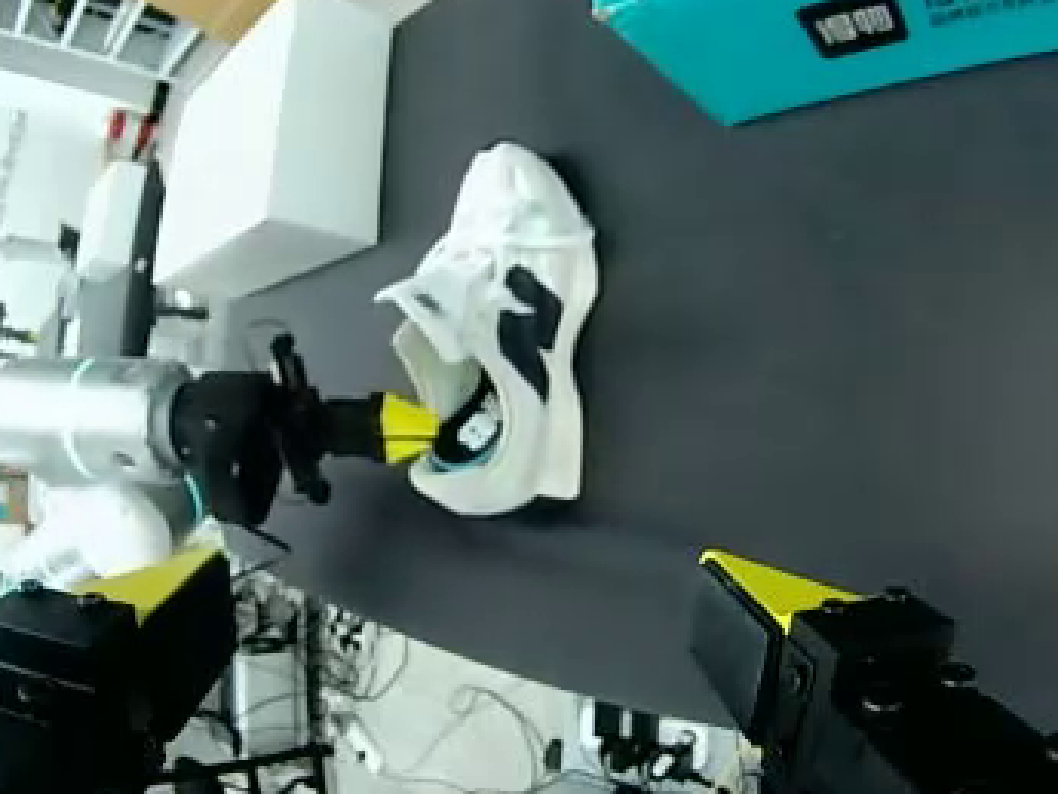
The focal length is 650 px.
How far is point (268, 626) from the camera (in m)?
2.040
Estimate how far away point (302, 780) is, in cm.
185.9
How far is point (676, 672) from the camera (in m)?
0.385
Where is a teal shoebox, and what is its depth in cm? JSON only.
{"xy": [924, 1], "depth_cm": 24.2}
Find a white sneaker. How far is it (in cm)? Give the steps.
Position in the image: (501, 298)
Endpoints: (397, 328), (581, 328)
Span in pixels = 581 - 397 = 184 px
True span ≈ 13.5 cm
Distance = focal length · true span / span in pixels = 650 · 13.5 / 184 = 47.7 cm
